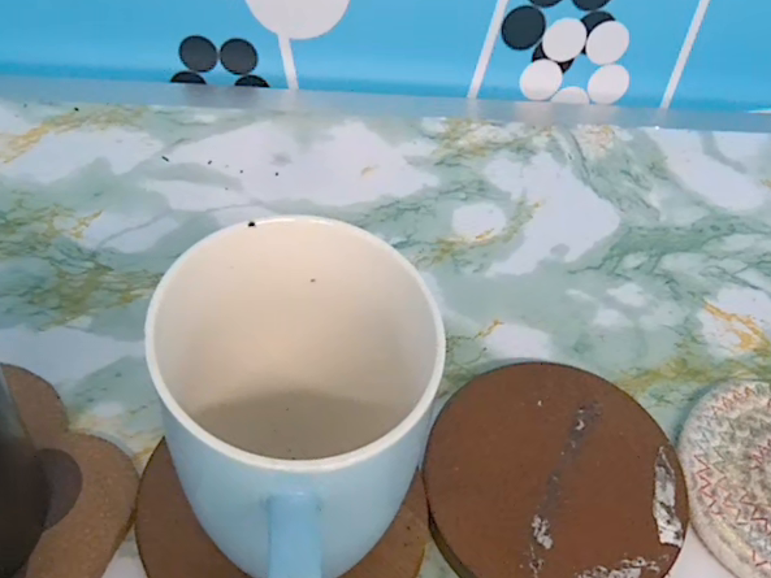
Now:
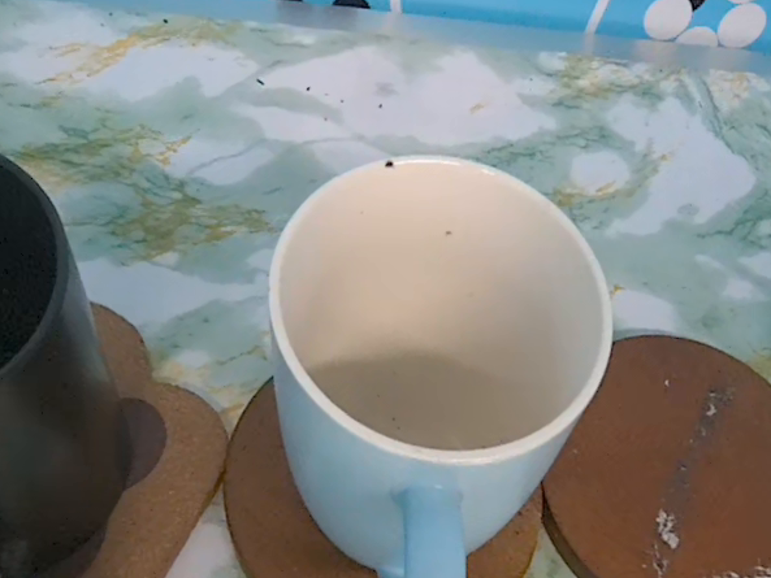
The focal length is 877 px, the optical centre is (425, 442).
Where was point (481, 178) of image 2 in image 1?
[336, 231]
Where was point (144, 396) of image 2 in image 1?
[61, 446]
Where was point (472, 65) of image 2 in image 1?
[361, 133]
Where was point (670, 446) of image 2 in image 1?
[542, 459]
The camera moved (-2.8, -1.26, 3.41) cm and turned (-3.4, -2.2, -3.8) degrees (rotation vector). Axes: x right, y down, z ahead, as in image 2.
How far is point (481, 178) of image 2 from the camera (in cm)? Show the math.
Match in image 1: (336, 231)
Lens distortion: small, but non-square pixels can throw off triangulation
Depth by eye ~ 22.9 cm
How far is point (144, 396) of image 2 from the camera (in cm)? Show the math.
Match in image 1: (61, 446)
Lens distortion: small
Corrected for the turn = (61, 446) rotated by (3.4, 2.2, 3.8) degrees = (101, 372)
Shift in x = 101 - 144 = -43 px
Pixels from centre = 101 - 425 = -324 px
Depth = (focal length * move right - pixels from centre * move ahead) / shift = (877 * (-2.8) - (-324) * 3.41) / (-43) = (-2455.6 - (-1104.84)) / (-43) = -1350.76 / (-43) = 31.4 cm
